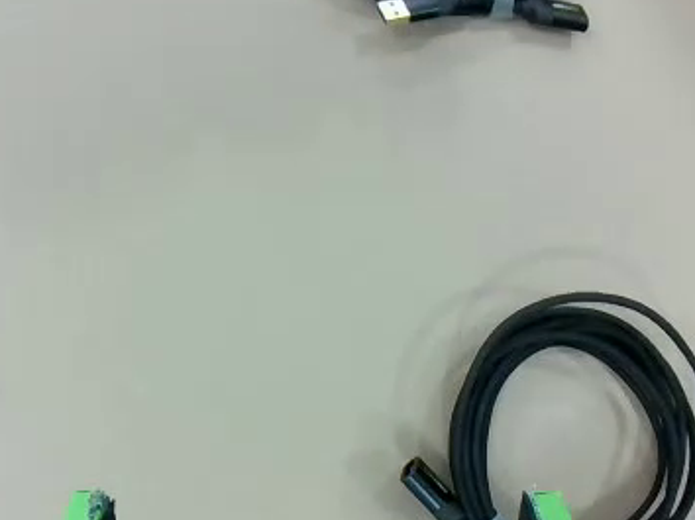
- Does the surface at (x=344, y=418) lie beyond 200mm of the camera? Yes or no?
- yes
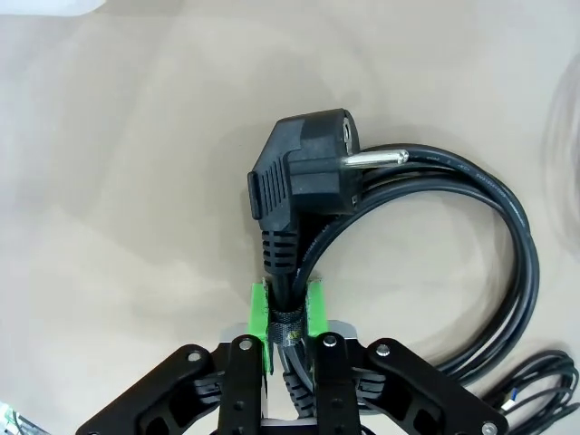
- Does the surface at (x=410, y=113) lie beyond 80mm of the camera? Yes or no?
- yes
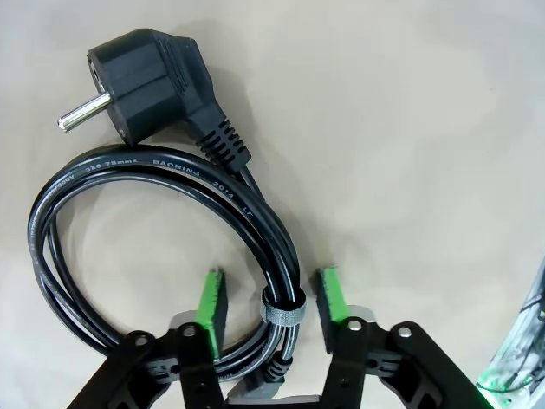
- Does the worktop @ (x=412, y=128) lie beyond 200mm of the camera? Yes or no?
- no
